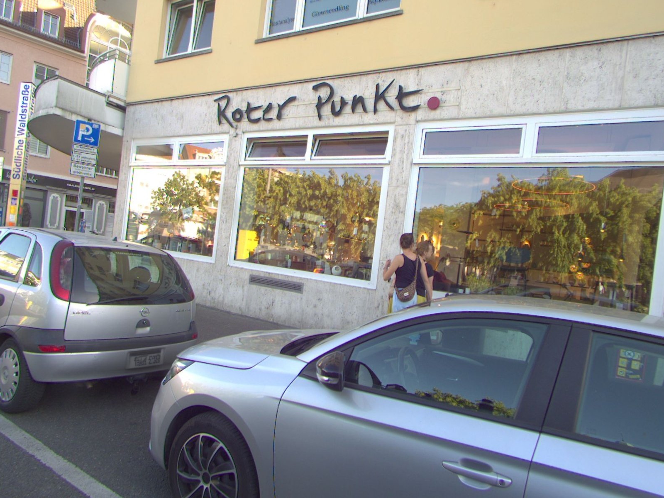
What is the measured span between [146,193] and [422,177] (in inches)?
285

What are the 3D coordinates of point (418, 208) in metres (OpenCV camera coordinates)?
(1.40, -0.64, 6.69)

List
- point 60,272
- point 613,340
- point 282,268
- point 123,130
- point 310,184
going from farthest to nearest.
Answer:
point 310,184, point 123,130, point 282,268, point 60,272, point 613,340

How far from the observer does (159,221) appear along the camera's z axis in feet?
33.1

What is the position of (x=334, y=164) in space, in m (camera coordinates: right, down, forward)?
(0.04, -1.41, 7.11)

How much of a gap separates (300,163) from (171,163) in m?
3.59

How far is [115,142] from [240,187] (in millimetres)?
5034

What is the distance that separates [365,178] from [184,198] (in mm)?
5435

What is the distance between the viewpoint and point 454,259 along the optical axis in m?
11.4

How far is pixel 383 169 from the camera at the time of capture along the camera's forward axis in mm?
6607

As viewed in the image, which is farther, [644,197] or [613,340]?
[644,197]

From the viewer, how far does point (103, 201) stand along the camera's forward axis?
25.4m

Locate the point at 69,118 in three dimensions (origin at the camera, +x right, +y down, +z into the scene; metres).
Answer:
(-5.93, -2.83, 9.23)

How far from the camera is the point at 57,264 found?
3235 millimetres

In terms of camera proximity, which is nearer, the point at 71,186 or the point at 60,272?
the point at 60,272

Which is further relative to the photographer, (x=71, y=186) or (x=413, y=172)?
(x=71, y=186)

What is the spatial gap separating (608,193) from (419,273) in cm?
957

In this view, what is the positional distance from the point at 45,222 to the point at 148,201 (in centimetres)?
1766

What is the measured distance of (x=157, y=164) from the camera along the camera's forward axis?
31.0 ft

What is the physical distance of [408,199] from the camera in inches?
253

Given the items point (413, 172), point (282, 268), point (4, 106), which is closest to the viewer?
point (413, 172)

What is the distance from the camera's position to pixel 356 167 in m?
6.96

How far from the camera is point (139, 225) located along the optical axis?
33.7 ft
